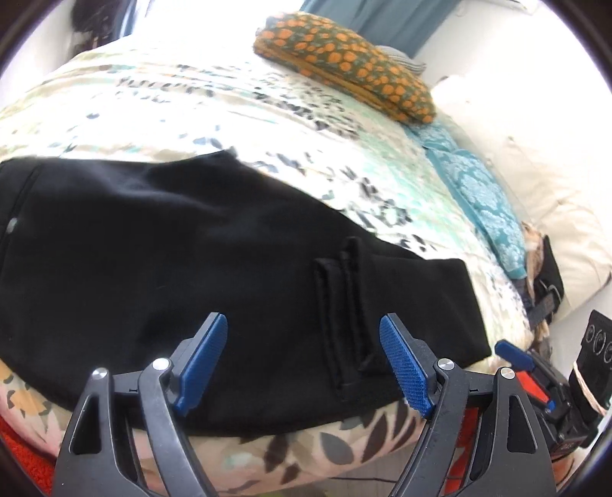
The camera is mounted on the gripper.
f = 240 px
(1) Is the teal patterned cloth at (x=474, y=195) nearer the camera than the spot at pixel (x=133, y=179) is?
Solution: No.
